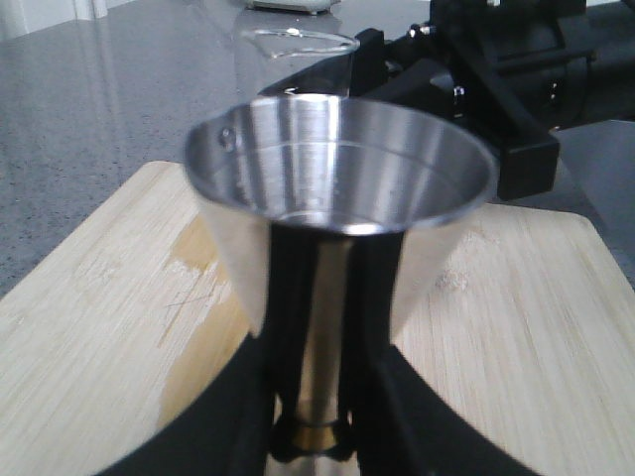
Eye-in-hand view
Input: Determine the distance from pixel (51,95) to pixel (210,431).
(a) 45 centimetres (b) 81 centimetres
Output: a
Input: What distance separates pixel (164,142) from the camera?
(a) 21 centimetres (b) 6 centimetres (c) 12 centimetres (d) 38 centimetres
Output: d
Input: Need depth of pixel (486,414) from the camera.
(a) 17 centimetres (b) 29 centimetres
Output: a
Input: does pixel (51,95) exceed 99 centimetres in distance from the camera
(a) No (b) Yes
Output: a
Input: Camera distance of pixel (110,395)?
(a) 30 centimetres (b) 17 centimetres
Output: b
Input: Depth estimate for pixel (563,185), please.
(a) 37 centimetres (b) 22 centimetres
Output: a
